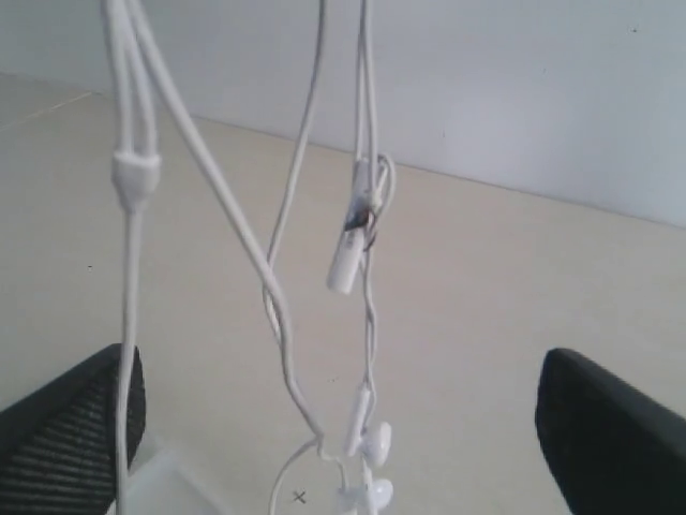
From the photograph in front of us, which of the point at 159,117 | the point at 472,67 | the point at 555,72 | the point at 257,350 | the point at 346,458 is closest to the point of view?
the point at 346,458

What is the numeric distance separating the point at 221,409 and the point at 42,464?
0.937ft

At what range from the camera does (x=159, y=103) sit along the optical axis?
804 millimetres

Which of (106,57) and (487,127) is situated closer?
(487,127)

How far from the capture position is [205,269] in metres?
0.477

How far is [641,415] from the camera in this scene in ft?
0.288

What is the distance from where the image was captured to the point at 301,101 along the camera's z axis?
2.159 feet

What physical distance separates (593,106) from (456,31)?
0.145 metres

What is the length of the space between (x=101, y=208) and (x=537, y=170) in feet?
1.512

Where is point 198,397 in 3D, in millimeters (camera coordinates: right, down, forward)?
(-97, 110, 362)

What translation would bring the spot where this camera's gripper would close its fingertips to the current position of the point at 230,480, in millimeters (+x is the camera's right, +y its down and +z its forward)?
(-64, 111, 192)

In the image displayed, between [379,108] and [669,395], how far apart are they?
0.395 meters

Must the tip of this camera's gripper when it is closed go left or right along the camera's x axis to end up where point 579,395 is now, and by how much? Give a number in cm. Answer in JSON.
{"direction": "right", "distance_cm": 4.6}

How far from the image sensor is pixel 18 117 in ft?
2.642

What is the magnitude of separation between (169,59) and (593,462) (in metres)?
0.768

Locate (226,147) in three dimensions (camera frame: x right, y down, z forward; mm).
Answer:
(-149, -116, 687)

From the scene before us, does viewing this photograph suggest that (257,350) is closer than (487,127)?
Yes

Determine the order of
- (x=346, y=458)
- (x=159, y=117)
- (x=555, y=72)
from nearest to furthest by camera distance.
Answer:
(x=346, y=458) → (x=555, y=72) → (x=159, y=117)

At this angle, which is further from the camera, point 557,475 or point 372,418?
point 372,418

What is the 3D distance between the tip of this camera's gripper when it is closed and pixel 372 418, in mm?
239

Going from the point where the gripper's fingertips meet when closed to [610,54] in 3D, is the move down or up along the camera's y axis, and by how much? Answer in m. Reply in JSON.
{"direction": "up", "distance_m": 0.186}

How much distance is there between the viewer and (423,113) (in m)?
0.574

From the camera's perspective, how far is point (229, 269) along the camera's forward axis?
1.561ft

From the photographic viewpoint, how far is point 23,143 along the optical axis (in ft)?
2.394

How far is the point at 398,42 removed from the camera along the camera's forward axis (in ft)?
1.801

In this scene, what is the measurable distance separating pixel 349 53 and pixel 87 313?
37.5cm

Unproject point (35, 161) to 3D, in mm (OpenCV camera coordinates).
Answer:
(-389, -96, 680)
